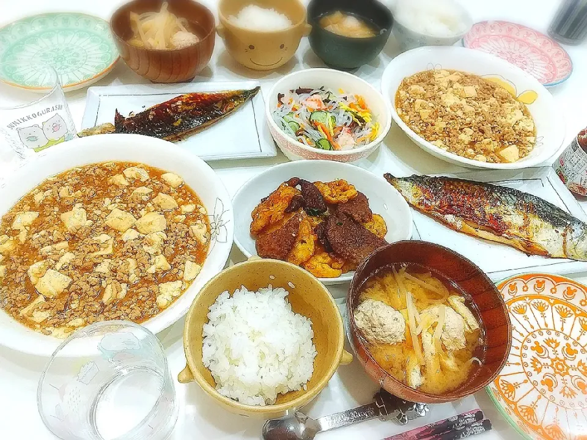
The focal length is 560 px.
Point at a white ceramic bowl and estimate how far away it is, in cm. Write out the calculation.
Pixel: (482, 68)
Edges: (390, 63), (562, 136)
Span in pixels = √((562 - 390)² + (136 - 63)²) = 187 px
True span ≈ 20.8 cm
Distance from the camera = focal length × true span / span in pixels = 560 × 20.8 / 187 = 62.3 cm
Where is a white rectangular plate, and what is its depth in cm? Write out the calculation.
Pixel: (204, 143)
Edges: (88, 95), (270, 135)
Span in pixels = √((270 - 88)² + (135 - 95)²) = 186 px
True span ≈ 18.3 cm
Distance from the camera = focal length × true span / span in pixels = 560 × 18.3 / 186 = 55.1 cm
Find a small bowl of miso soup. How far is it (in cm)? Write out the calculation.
Pixel: (427, 322)
Edges: (361, 264), (492, 381)
Span in pixels = √((492 - 361)² + (381 - 264)²) = 176 px
True span ≈ 12.2 cm
Distance from the camera = focal length × true span / span in pixels = 560 × 12.2 / 176 = 38.8 cm
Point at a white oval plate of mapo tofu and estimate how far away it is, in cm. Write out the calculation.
Pixel: (476, 117)
Edges: (383, 75), (562, 139)
Span in pixels = √((562 - 383)² + (139 - 75)²) = 190 px
True span ≈ 20.8 cm
Distance from the camera = focal length × true span / span in pixels = 560 × 20.8 / 190 = 61.3 cm
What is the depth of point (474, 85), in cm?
62.9
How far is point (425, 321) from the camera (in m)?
0.394
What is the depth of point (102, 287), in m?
0.404
